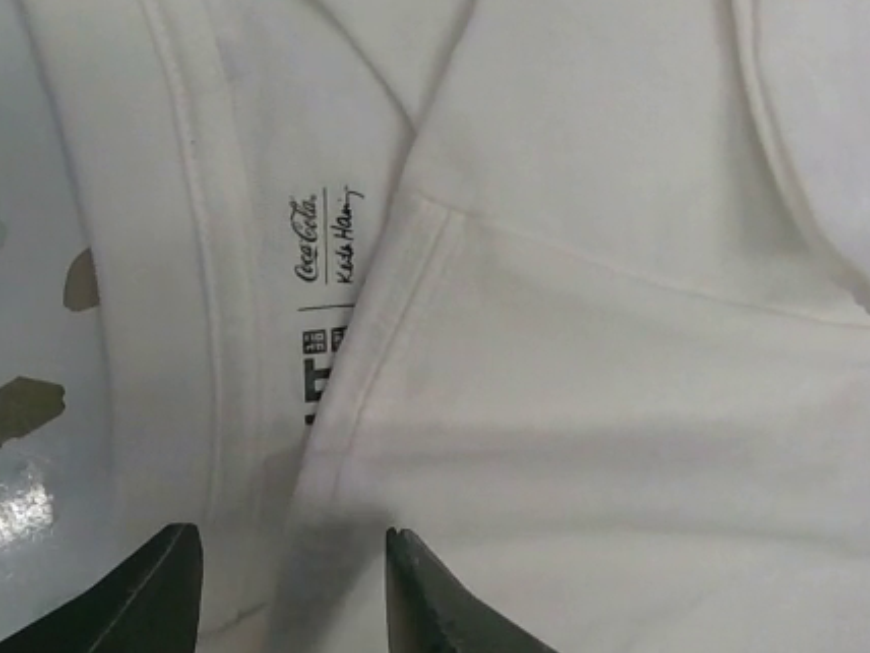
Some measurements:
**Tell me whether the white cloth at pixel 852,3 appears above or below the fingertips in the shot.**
above

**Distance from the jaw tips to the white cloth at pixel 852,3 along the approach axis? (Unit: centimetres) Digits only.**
9

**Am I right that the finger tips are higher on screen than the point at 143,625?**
yes

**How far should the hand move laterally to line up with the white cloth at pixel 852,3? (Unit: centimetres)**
right by 12

